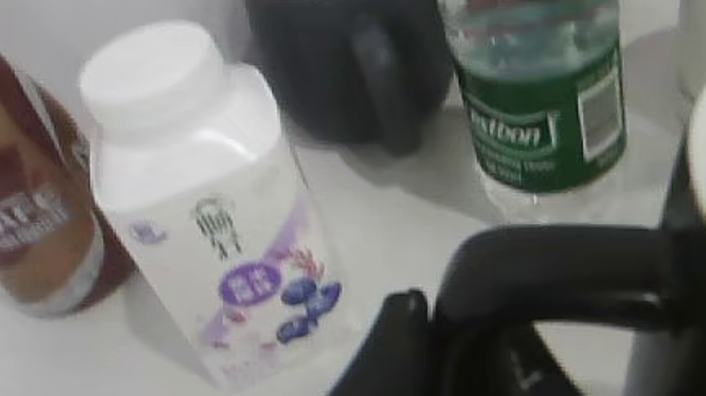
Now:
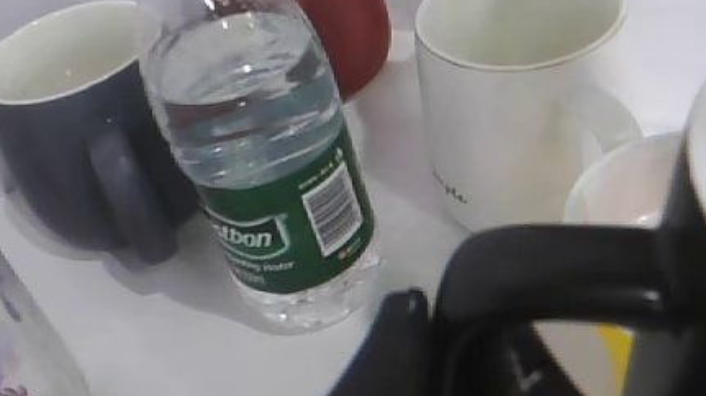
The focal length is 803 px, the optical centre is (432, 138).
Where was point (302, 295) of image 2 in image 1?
[550, 198]
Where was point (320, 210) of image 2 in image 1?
[591, 112]
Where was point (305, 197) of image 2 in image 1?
[581, 96]
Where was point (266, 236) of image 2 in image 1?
[535, 132]
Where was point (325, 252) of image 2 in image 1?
[587, 156]
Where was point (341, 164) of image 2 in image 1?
[614, 68]
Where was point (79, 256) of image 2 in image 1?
[316, 147]
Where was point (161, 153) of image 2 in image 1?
[412, 51]
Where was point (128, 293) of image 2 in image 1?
[367, 185]
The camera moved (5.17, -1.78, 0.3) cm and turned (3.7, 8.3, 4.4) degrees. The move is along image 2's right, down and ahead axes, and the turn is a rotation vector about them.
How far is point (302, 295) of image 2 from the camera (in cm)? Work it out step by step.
Same point in image 1: (550, 198)
Lens distortion: small
Without the rotation = (550, 198) rotated by (-3.7, -8.3, -4.4) degrees = (440, 245)
Disparity in x = 440 - 302 = 138 px
Pixels from centre = 440 - 432 = 8 px
Depth = (focal length * move right - pixels from centre * move ahead) / disparity = (803 * 5.17 - 8 * 0.3) / 138 = (4151.51 - 2.4) / 138 = 4149.11 / 138 = 30.1 cm
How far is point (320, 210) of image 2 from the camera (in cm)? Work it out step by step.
Same point in image 1: (591, 112)
Lens distortion: small
Without the rotation = (591, 112) rotated by (-3.7, -8.3, -4.4) degrees = (472, 156)
Disparity in x = 472 - 320 = 152 px
Pixels from centre = 472 - 432 = 40 px
Depth = (focal length * move right - pixels from centre * move ahead) / disparity = (803 * 5.17 - 40 * 0.3) / 152 = (4151.51 - 12) / 152 = 4139.51 / 152 = 27.2 cm
